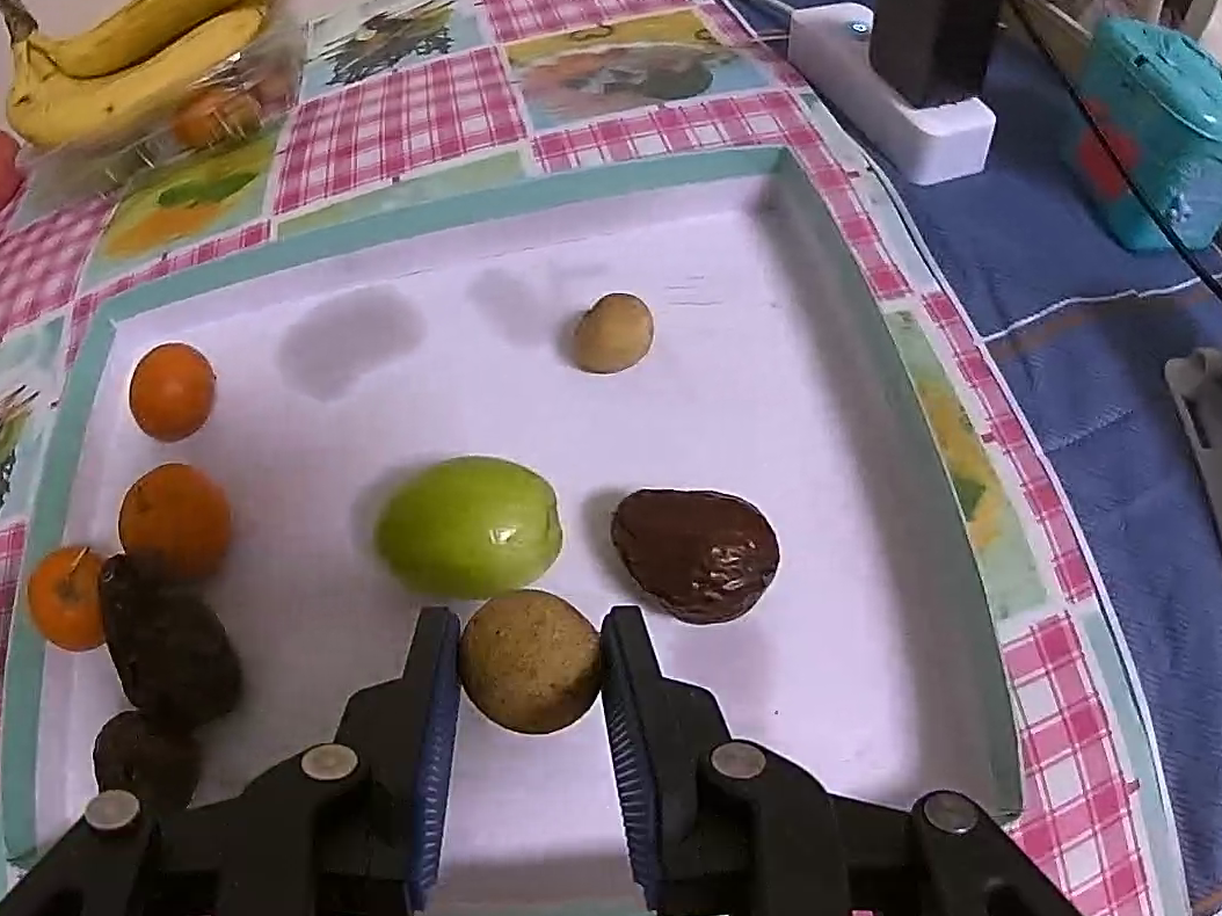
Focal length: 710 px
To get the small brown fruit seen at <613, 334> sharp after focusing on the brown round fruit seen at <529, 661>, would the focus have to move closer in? no
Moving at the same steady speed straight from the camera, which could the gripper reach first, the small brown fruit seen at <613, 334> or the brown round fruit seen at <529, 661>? the brown round fruit
